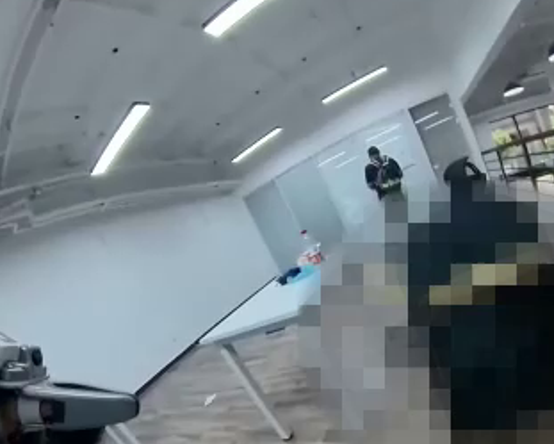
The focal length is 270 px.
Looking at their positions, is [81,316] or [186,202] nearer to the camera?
[81,316]

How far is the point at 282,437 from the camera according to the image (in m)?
1.148

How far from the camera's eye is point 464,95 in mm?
4486

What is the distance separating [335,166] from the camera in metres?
5.952

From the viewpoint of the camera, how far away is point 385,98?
5.293 metres

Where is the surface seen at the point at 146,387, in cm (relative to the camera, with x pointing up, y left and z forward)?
(-226.6, 201.9, 326.5)

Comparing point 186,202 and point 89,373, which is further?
point 186,202

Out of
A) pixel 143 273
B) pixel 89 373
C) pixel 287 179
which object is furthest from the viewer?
pixel 287 179

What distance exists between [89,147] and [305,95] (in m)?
4.134

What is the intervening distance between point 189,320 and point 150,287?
2.859 feet

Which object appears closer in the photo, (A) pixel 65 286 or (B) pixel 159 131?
(A) pixel 65 286

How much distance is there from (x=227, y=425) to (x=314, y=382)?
0.740 meters

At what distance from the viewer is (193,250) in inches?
208.89

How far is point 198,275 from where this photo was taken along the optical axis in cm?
507.6

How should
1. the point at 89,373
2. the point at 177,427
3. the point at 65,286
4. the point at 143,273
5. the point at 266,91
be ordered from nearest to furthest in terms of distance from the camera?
the point at 177,427 → the point at 89,373 → the point at 65,286 → the point at 143,273 → the point at 266,91

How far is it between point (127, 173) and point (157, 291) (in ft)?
6.772

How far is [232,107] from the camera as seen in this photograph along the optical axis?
5.366m

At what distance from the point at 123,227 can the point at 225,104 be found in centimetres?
280.6

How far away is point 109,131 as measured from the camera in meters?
3.925

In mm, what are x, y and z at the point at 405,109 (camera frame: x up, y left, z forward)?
(2363, -2428, 5157)

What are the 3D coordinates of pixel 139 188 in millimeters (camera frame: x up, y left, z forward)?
(667, 2322, 4606)

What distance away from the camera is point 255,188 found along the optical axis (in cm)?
686.4

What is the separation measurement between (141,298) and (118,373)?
123.7cm
